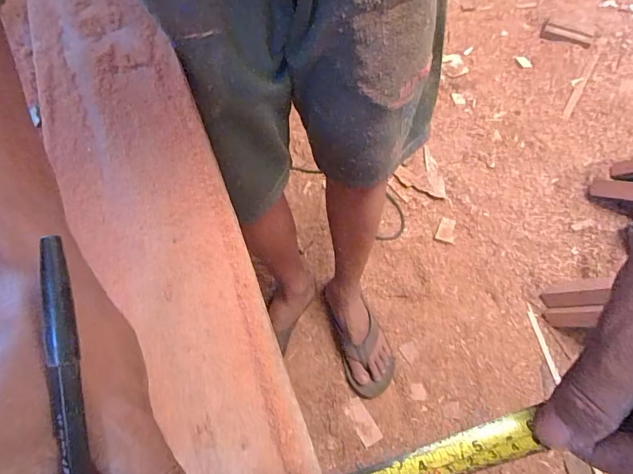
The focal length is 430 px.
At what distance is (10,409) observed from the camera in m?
0.126

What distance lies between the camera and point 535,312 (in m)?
1.074

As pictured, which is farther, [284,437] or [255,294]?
[255,294]

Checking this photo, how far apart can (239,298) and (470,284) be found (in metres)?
0.915

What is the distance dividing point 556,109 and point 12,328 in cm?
176.0

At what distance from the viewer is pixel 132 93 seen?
36.2 cm

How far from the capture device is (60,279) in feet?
0.419

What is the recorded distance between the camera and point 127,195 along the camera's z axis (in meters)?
0.309

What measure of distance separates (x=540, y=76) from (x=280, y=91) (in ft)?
4.985

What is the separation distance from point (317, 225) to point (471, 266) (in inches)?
15.88

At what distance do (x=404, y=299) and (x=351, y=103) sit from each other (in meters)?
0.638

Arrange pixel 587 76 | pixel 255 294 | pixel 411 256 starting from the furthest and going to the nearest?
pixel 587 76, pixel 411 256, pixel 255 294

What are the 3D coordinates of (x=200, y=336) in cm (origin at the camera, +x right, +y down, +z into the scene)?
(-7.3, 6.3, 26.2)

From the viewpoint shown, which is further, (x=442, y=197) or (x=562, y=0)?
(x=562, y=0)

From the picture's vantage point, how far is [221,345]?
260 mm

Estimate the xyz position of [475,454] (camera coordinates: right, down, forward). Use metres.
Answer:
(0.065, 0.090, 0.178)

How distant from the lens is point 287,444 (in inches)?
9.22

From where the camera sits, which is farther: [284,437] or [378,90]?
[378,90]

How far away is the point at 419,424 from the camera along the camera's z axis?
93.0 centimetres

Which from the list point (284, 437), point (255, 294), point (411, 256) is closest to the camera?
point (284, 437)

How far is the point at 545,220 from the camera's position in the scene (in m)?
1.242

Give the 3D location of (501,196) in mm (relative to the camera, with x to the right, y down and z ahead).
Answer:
(527, -113, 1272)

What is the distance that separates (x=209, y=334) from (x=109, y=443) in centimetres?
12.3
